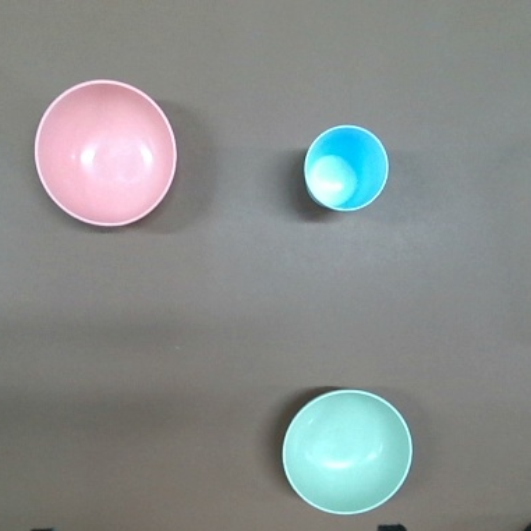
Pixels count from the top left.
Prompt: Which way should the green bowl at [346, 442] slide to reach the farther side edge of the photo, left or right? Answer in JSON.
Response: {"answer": "left"}

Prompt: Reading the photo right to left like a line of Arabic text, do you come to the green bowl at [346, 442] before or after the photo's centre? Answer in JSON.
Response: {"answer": "before"}

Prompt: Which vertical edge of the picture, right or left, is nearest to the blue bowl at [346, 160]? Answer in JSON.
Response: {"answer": "right"}

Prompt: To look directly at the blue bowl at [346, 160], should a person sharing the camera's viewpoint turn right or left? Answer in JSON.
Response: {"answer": "right"}

